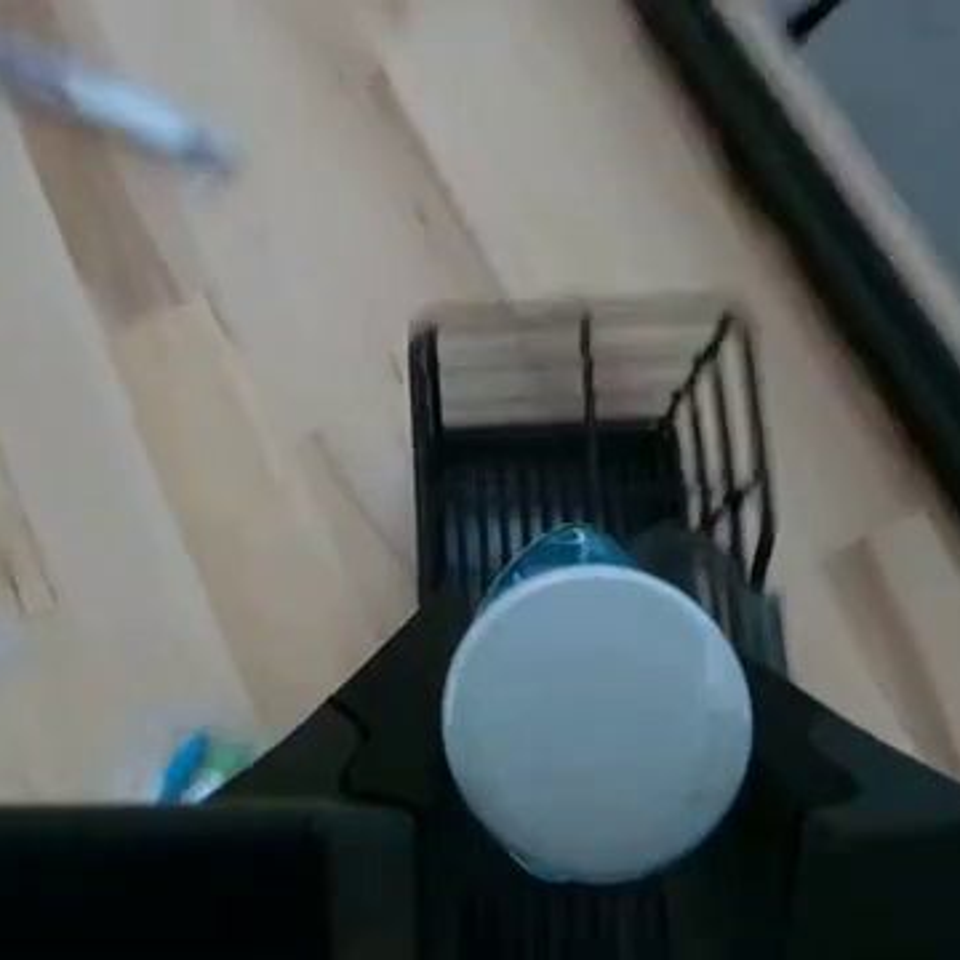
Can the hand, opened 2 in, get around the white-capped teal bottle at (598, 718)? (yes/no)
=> Yes
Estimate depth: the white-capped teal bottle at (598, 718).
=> Roughly 6.6 cm from the viewpoint.
